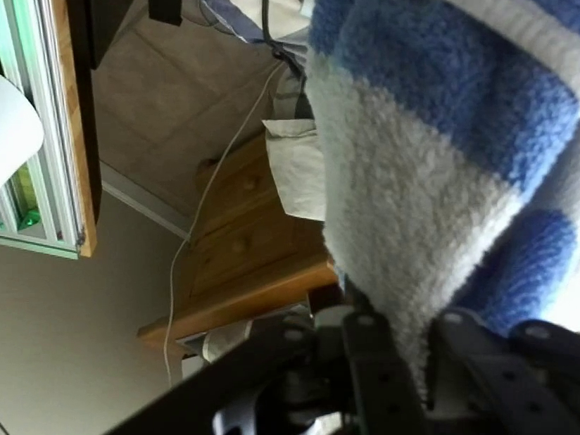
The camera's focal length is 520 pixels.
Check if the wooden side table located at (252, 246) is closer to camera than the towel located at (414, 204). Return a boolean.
False
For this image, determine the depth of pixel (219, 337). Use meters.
1.128
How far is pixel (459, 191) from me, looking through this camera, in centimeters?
12.0
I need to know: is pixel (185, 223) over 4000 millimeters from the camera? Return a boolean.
False
